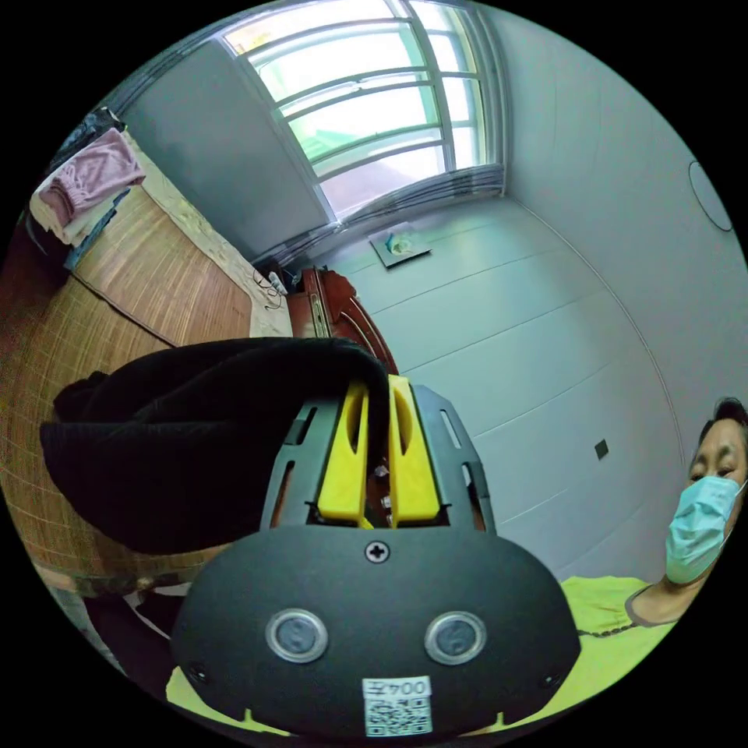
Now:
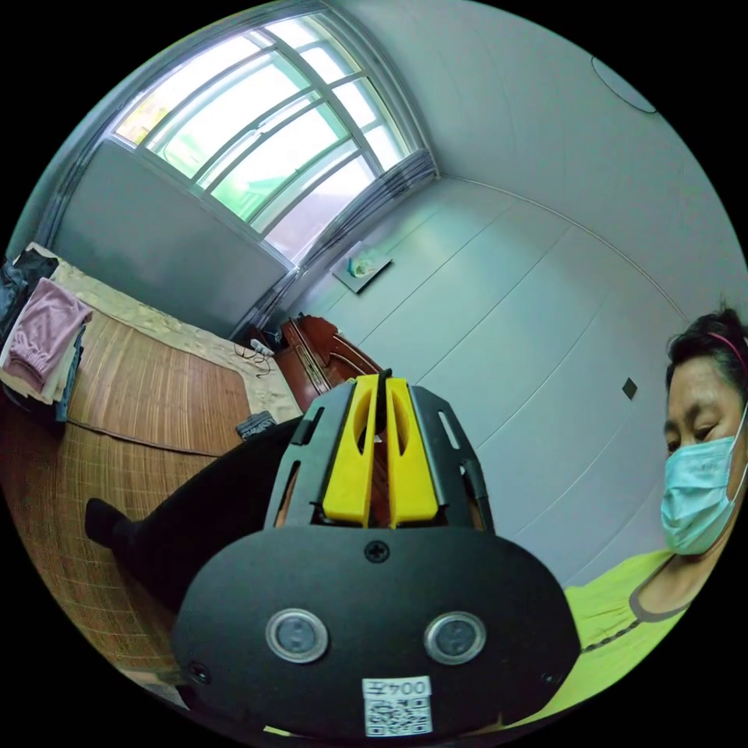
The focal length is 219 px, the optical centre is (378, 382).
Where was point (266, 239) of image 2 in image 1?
[320, 185]
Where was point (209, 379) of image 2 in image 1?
[221, 291]
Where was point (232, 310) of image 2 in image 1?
[261, 239]
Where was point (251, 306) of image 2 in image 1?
[280, 242]
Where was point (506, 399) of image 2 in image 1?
[489, 413]
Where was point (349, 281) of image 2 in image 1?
[383, 254]
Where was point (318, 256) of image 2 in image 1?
[363, 220]
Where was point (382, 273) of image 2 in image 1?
[416, 258]
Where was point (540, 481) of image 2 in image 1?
[494, 498]
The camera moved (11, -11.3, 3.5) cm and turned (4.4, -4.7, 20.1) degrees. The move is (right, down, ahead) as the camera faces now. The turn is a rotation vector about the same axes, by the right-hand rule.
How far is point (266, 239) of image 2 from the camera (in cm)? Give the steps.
Same point in image 1: (320, 185)
Lens distortion: too large to triangulate
Estimated depth ≈ 221.8 cm
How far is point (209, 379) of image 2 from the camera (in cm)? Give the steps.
Same point in image 1: (221, 291)
Lens distortion: too large to triangulate
Estimated depth ≈ 129.7 cm
